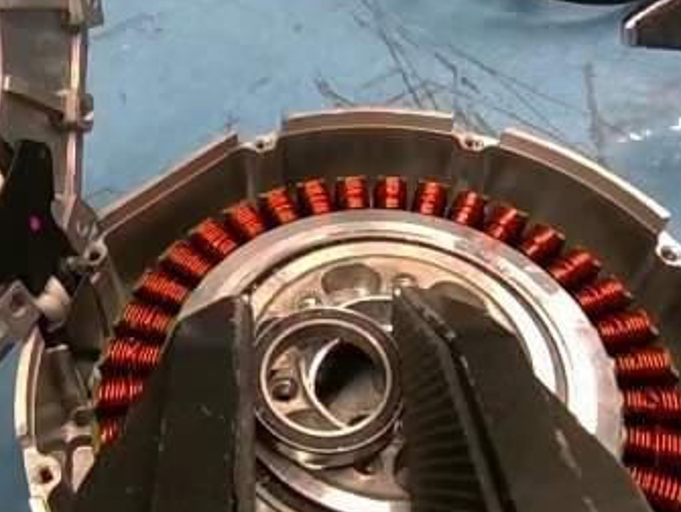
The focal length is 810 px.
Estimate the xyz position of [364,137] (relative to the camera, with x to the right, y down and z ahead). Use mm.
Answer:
(4, -19, 130)

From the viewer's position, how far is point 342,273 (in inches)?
4.65

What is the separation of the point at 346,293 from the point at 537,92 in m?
0.094

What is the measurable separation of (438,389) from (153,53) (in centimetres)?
13.8

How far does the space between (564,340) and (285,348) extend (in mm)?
38

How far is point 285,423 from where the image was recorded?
9.6cm

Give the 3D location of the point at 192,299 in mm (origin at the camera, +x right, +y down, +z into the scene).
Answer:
(-21, 6, 113)

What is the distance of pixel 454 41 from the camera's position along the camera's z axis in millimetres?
203

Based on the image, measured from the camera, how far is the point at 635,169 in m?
0.175

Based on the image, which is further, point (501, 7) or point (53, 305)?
point (501, 7)

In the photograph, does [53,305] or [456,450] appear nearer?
[456,450]

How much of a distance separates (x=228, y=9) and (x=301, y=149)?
96mm

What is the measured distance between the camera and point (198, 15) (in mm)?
207

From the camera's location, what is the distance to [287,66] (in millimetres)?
192

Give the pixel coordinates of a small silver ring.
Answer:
(328, 399)

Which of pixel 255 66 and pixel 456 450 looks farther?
pixel 255 66

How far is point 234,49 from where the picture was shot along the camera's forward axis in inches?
7.72

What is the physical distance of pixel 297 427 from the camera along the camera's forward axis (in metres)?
0.096
